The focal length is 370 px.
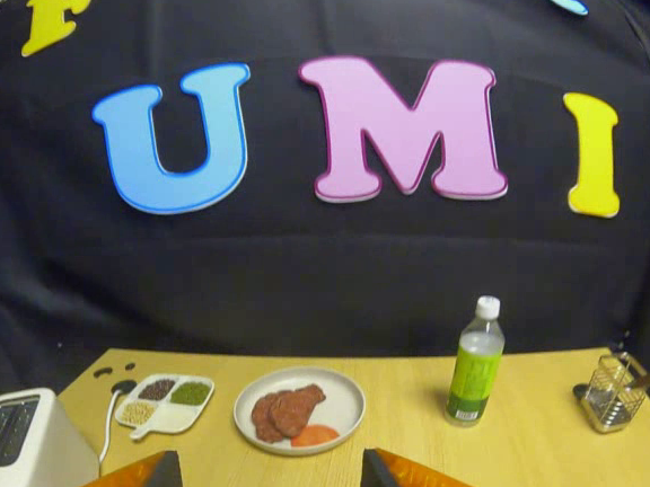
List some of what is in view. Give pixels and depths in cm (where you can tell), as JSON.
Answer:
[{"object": "white toaster", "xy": [18, 450], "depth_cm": 20.6}, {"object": "small wire holder", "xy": [609, 392]}, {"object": "white plate", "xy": [336, 403], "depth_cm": 52.2}, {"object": "wooden table", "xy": [536, 460], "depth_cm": 36.3}, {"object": "green bottle", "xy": [475, 363], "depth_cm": 42.8}]

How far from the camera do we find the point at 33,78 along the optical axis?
61.2 centimetres

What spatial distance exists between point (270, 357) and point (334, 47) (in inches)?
27.09

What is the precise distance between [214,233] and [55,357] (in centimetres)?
62.7

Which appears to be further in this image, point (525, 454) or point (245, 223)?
point (245, 223)

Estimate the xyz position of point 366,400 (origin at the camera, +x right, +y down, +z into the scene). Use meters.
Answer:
(0.067, 0.261, 0.497)

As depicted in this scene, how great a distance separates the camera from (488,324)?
42.5 cm

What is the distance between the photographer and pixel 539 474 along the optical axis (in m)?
0.335

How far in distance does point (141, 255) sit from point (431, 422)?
2.120 ft

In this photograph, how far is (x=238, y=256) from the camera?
67.9cm

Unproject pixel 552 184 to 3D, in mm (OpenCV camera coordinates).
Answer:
(443, -156, 620)

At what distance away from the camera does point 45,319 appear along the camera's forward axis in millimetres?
728

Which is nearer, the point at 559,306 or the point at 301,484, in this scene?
the point at 301,484

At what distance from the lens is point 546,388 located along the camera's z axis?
1.755 ft

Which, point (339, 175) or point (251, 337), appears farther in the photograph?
point (251, 337)

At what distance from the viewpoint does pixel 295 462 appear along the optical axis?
0.394 meters

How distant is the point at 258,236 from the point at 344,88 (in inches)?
13.62

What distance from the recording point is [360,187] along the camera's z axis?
0.639 metres
